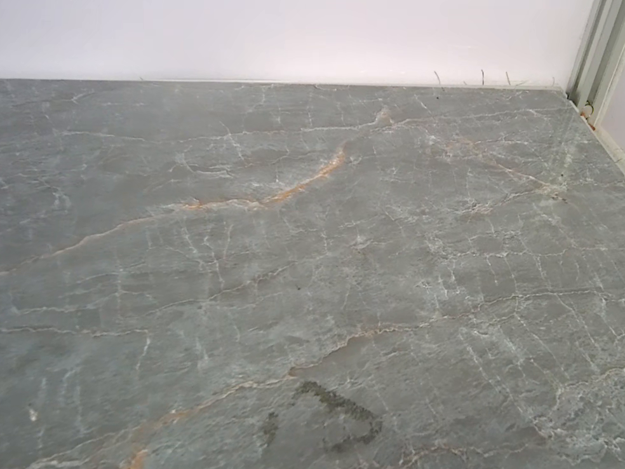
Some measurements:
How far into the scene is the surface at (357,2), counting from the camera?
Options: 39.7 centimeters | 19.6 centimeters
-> 39.7 centimeters
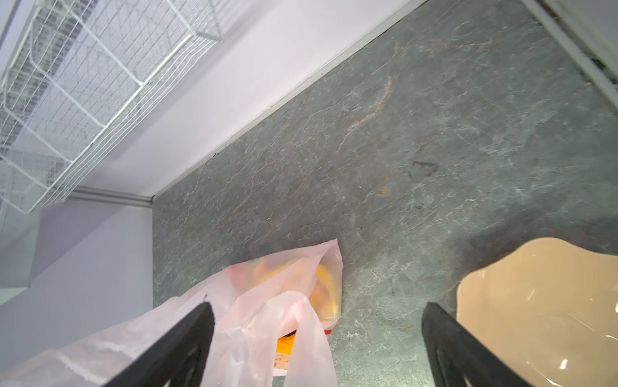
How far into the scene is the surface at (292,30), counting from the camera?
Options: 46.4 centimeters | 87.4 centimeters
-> 46.4 centimeters
